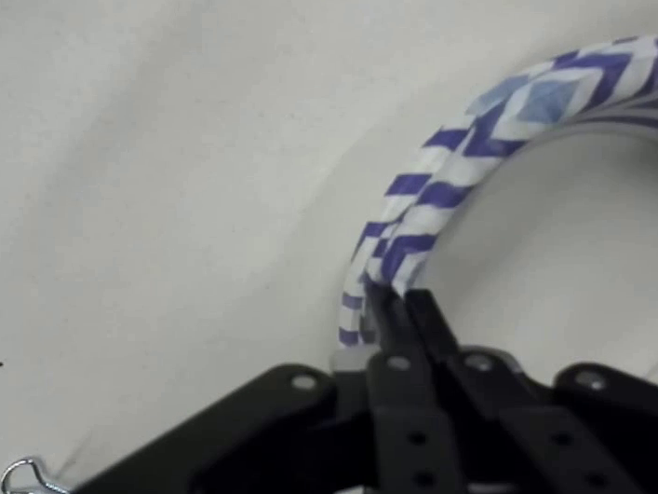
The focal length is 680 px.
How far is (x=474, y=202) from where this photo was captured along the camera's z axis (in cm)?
21.1

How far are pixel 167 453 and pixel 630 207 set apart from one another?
179 mm

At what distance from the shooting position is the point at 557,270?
0.225m

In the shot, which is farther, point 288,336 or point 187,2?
point 288,336

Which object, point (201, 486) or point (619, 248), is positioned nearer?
point (201, 486)

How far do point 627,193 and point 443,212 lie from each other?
89 millimetres

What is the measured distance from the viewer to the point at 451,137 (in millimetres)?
170

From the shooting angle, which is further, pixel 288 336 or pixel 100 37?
pixel 288 336

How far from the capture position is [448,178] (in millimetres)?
165

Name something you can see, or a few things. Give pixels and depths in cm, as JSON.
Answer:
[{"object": "counter", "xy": [72, 217], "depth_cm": 18.8}, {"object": "paper bowl", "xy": [574, 253], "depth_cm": 22.4}]

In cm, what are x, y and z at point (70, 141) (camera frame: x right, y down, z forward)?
(-7.0, -2.9, 18.0)

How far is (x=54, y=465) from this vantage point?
8.63 inches

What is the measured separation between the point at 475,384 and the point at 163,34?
0.117 meters

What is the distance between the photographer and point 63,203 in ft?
0.610

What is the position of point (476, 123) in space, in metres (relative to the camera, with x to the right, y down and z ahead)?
(0.035, -0.029, 0.165)

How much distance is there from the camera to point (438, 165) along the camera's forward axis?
0.550 ft

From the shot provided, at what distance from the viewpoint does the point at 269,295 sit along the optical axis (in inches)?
8.28

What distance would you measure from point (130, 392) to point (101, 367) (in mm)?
13
